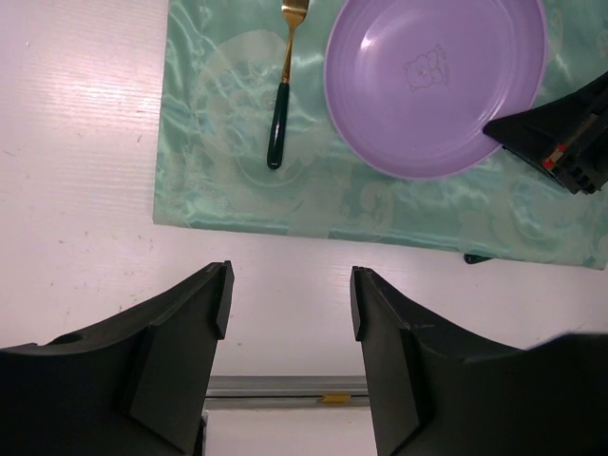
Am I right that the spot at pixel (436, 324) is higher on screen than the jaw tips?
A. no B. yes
A
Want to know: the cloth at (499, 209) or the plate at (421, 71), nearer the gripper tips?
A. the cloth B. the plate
B
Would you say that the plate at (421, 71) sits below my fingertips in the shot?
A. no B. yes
A
